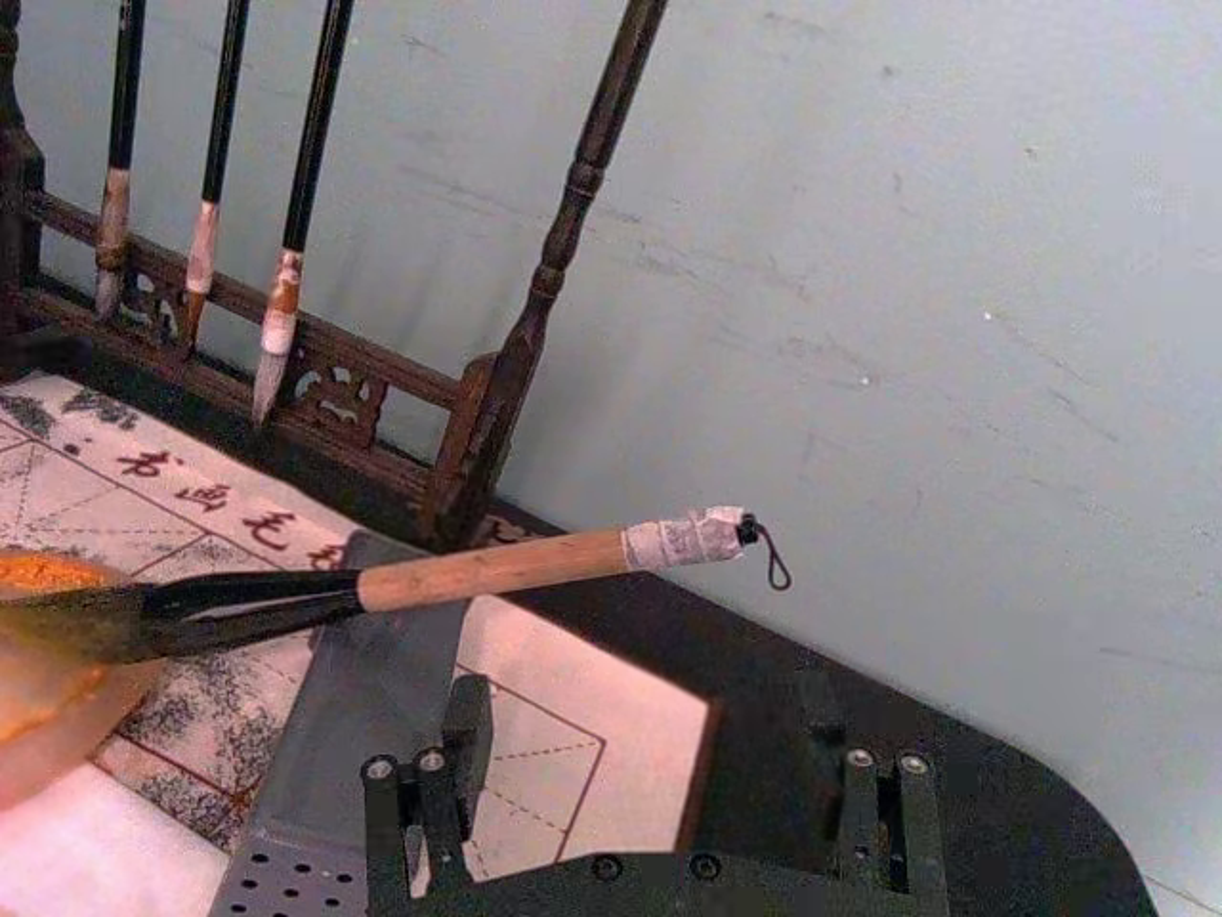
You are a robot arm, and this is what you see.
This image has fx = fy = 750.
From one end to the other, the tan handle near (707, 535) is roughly 11 centimetres.
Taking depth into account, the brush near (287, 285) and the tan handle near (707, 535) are 21 centimetres apart.
